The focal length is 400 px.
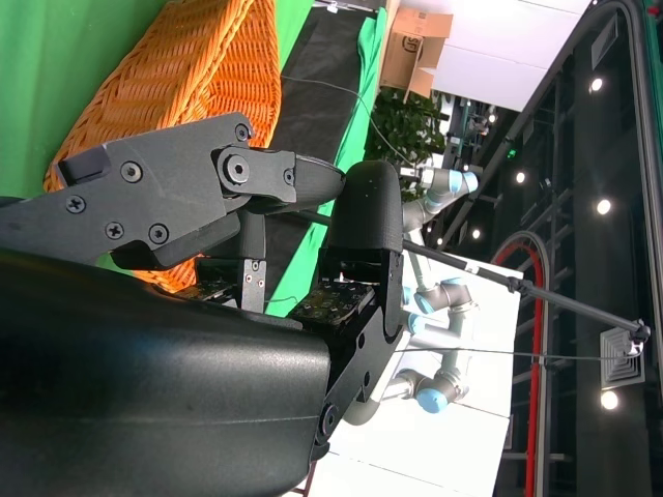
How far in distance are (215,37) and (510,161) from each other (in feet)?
20.896

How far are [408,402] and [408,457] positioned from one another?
9.88 inches

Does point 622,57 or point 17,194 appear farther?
point 622,57

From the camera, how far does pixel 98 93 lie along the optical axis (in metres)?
0.305

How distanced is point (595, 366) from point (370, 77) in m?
3.447

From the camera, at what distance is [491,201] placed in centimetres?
622.3

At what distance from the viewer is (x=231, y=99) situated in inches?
18.57

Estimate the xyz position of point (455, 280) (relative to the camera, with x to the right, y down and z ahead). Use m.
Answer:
(0.560, 0.153, 1.886)

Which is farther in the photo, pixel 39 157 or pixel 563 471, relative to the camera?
pixel 563 471

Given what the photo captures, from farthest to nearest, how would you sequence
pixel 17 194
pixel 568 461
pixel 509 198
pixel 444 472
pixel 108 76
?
pixel 509 198
pixel 568 461
pixel 444 472
pixel 108 76
pixel 17 194

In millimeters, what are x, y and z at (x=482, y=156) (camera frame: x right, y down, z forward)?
(2228, -1378, 6107)

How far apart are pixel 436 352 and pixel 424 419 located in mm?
405

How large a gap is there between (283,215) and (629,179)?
3.835m

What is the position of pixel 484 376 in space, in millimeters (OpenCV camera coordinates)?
(749, 650, 2022)

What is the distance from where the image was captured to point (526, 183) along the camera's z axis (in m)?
5.448

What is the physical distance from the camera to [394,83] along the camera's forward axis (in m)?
2.611

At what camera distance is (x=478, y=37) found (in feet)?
8.251

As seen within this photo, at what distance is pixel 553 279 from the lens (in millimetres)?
4501

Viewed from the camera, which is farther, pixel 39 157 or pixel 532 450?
pixel 532 450

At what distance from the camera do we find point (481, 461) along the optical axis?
191.3 cm

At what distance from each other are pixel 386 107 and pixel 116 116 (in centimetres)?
465.8

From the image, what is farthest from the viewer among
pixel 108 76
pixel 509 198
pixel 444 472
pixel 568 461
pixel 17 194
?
pixel 509 198

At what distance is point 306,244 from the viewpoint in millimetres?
1011
